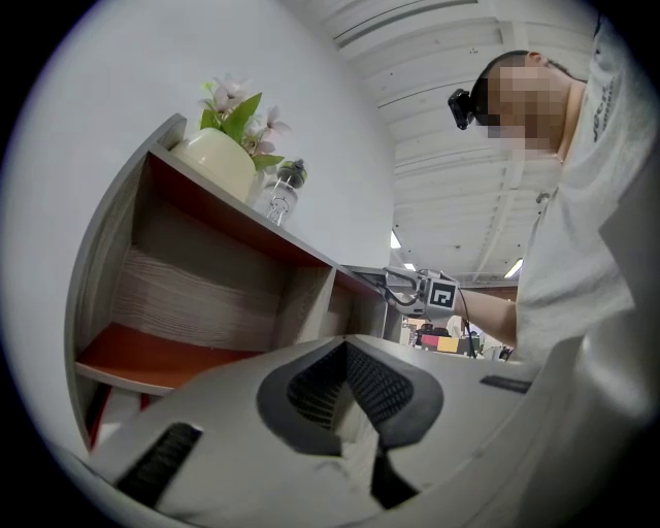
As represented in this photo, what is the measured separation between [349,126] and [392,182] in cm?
62.5

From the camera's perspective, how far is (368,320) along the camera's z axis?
1.696 ft

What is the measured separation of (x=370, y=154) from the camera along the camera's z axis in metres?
0.790

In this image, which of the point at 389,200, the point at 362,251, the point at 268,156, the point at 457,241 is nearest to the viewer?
the point at 268,156

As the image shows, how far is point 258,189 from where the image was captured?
251 mm

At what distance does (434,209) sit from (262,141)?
2.620 m

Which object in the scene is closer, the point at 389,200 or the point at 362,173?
the point at 362,173

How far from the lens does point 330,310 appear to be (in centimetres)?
47.6

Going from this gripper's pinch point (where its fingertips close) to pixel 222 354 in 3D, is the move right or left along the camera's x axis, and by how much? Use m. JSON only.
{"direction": "left", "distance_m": 0.197}

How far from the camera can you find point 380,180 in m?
0.875

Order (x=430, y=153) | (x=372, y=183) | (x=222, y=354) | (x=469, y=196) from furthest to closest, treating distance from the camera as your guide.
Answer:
(x=469, y=196) > (x=430, y=153) > (x=372, y=183) > (x=222, y=354)

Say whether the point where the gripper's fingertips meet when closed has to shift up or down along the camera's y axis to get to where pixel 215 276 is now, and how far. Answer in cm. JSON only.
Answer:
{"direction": "up", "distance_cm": 2.9}

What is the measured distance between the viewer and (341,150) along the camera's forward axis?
0.554 metres

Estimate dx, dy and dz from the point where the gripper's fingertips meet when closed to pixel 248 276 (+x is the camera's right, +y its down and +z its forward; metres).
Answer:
(-0.175, -0.026, 0.170)

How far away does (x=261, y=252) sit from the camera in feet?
0.975

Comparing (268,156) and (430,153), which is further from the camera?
(430,153)

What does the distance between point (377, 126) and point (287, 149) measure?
1.075 m

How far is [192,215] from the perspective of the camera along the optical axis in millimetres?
191

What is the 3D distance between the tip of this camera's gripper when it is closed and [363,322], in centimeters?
45.6

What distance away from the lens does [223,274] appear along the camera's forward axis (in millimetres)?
242

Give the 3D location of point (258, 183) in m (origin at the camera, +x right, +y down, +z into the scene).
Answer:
(-0.139, -0.147, 0.252)

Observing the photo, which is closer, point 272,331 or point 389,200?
point 272,331

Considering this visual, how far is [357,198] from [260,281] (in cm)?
52.9

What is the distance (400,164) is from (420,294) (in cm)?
187.9

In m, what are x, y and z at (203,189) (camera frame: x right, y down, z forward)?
(-0.134, -0.076, 0.124)

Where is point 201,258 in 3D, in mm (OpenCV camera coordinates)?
(-219, -8, 212)

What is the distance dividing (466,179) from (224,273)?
2.428 m
